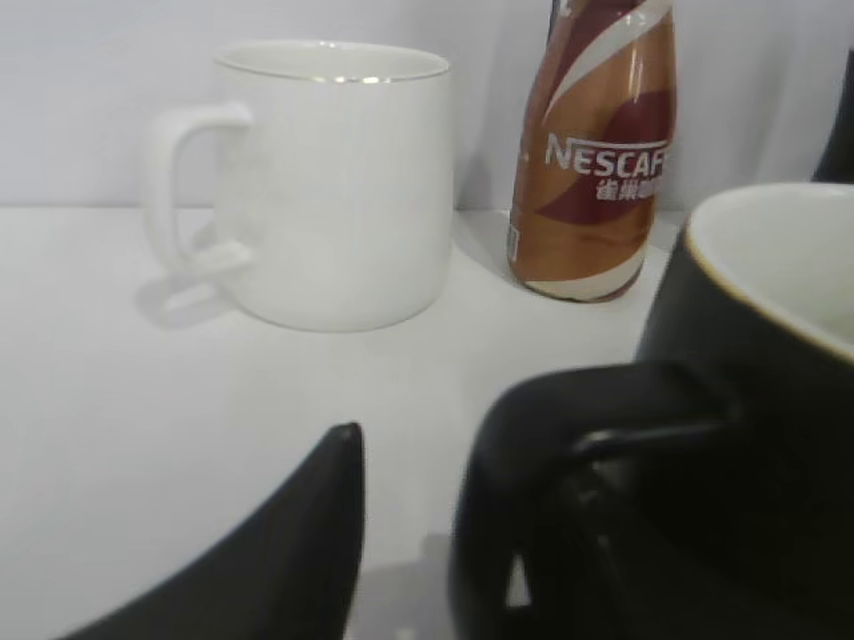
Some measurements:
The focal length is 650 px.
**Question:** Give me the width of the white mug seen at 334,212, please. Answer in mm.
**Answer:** 106mm.

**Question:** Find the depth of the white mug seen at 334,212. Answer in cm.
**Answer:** 21.1cm.

